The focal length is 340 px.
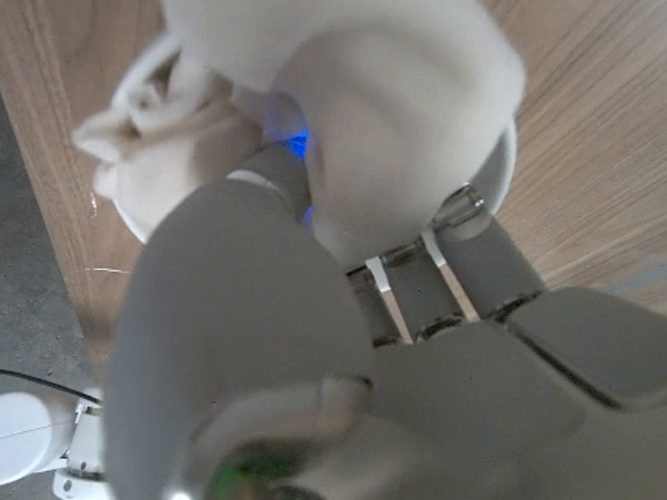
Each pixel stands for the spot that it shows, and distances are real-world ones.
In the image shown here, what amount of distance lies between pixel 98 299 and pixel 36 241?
53.0 centimetres

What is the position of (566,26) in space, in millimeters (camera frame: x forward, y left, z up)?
(149, -90, 80)

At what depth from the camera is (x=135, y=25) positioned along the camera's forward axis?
128mm

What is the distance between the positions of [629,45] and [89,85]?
0.757ft

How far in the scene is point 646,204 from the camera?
24.6 cm

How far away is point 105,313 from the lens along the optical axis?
0.34m

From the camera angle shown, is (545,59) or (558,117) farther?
(558,117)

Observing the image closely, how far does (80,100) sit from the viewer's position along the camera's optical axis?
0.489 feet

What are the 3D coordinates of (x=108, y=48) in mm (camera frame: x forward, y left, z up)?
(133, 94, 77)

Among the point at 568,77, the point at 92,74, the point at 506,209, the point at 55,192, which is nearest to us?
the point at 92,74

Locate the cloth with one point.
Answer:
(390, 60)

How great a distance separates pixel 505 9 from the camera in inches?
5.54

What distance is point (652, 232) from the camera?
27.2 centimetres

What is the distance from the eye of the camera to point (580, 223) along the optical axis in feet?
0.84

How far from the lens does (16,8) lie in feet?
0.39

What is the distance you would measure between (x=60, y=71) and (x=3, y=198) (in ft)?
2.56

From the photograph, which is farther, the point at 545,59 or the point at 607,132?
the point at 607,132

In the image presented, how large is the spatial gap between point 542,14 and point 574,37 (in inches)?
0.77
